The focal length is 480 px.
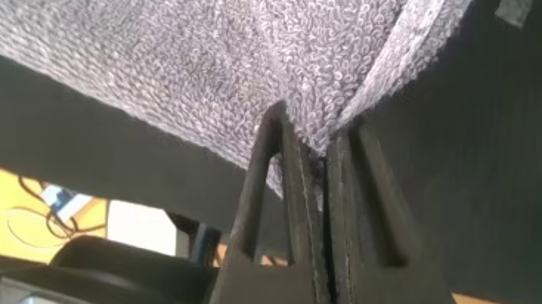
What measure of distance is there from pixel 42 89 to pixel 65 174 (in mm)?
60

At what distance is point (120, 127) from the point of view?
30.0 centimetres

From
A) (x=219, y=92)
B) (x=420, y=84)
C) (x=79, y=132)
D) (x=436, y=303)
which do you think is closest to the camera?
(x=436, y=303)

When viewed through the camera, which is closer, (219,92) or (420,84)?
(219,92)

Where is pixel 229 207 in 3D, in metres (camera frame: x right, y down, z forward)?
(-0.026, 0.034, 0.301)

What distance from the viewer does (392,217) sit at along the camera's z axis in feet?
0.292

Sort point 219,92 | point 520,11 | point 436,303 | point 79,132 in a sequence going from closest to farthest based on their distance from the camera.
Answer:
point 436,303
point 219,92
point 520,11
point 79,132

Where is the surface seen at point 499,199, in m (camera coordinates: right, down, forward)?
(0.123, 0.026, 0.258)

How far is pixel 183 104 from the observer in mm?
151

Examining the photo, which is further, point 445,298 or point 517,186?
point 517,186

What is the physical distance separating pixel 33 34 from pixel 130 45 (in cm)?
3.4

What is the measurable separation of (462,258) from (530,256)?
3.6 cm

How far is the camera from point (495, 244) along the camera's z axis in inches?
10.58

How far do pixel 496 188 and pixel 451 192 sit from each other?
23 mm

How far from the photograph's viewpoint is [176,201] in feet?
1.018

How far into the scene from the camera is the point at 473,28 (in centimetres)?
22.9

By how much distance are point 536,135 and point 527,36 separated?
5.1 cm

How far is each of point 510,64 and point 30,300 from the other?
383mm

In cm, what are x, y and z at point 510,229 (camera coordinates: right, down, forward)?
(13.1, 4.2, 26.3)

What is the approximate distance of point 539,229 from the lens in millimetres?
259

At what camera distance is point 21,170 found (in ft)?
1.100

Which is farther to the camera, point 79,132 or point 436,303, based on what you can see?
point 79,132

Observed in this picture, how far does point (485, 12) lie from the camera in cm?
22.5
